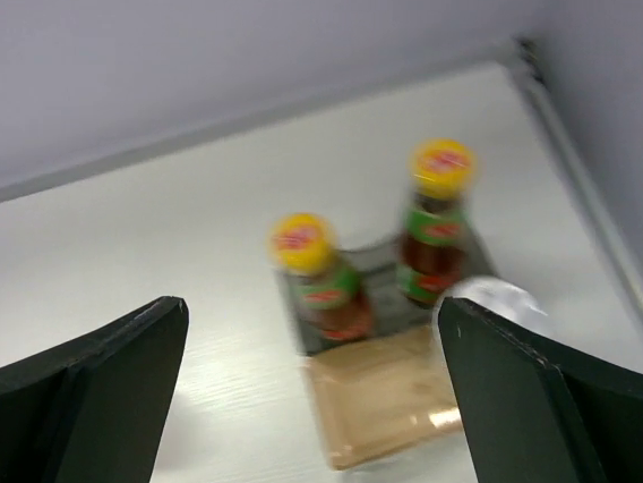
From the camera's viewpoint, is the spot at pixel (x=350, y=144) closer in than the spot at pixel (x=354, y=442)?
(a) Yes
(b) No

b

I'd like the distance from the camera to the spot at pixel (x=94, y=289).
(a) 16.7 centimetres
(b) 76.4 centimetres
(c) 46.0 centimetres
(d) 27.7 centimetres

c

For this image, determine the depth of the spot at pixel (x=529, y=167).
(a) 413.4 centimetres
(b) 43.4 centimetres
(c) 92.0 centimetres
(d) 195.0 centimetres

b

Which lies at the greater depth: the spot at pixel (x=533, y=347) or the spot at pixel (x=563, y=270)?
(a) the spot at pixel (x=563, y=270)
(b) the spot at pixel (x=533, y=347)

a

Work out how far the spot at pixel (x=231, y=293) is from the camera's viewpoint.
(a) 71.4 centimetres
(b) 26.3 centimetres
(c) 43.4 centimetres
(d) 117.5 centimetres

c

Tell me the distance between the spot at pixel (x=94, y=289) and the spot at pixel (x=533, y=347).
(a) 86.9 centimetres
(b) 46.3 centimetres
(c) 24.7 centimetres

b

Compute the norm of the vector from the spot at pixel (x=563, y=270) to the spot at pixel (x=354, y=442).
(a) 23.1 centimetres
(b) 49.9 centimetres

a

